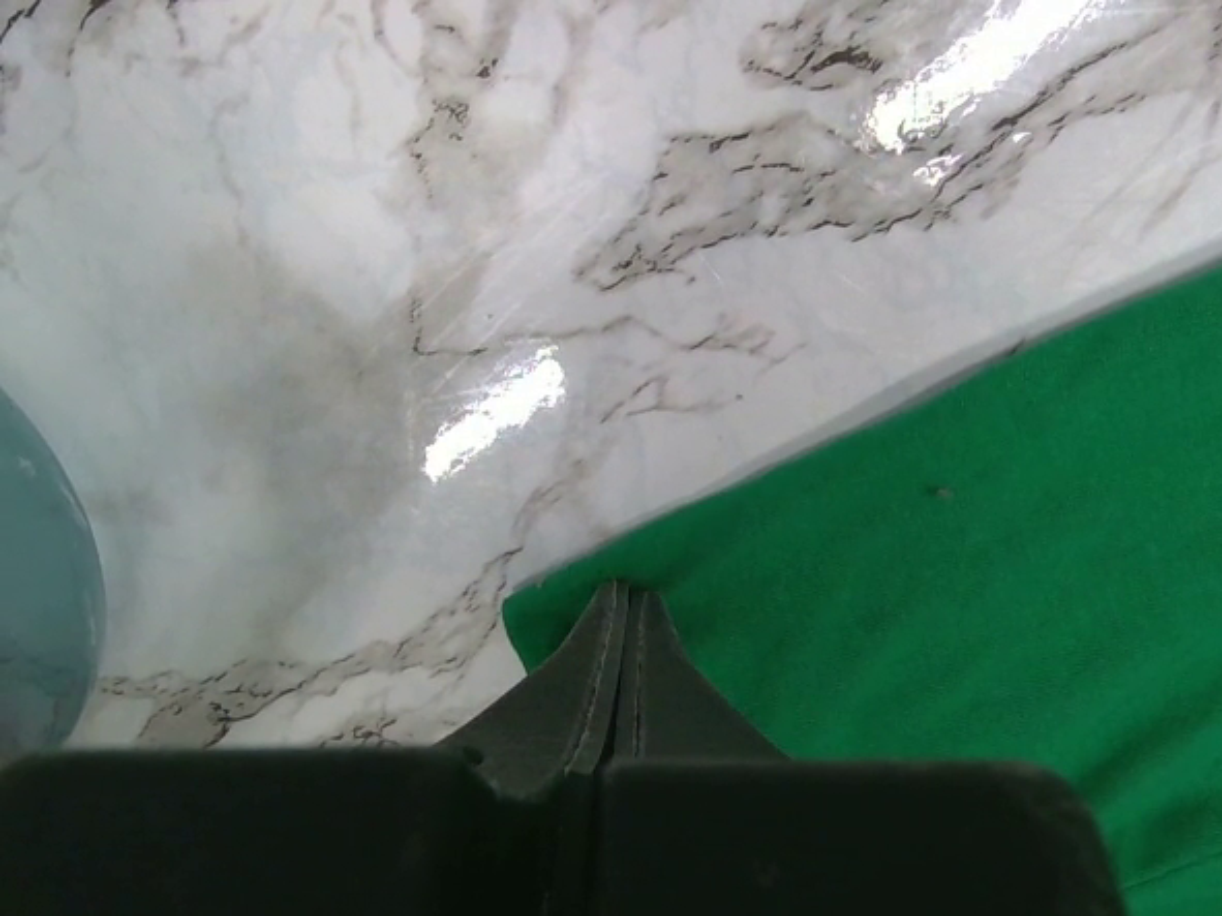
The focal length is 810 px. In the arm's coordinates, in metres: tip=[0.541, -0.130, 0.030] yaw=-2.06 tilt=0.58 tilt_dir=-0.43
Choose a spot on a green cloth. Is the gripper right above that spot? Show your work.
Green cloth: at (1059, 567)
Going straight down, the gripper lands at: (634, 598)
Offset right in the image ~ 0.077 m
Offset up in the image ~ 0.008 m
Image right, in the arm's axes = (cos(yaw), sin(yaw)) = (cos(-2.06), sin(-2.06)) = (-0.470, -0.883)
Image up, in the arm's axes = (-sin(yaw), cos(yaw)) = (0.883, -0.470)
Move = offset right * image right + offset up * image up = 0.077 * (-0.470, -0.883) + 0.008 * (0.883, -0.470) = (-0.029, -0.072) m
Goal = tip + move = (0.541, -0.130) + (-0.029, -0.072) = (0.512, -0.202) m
Distance to move = sqrt((-0.029)**2 + (-0.072)**2) = 0.078 m
Lined up (within 0.02 m)? 0.078 >= 0.02, so no
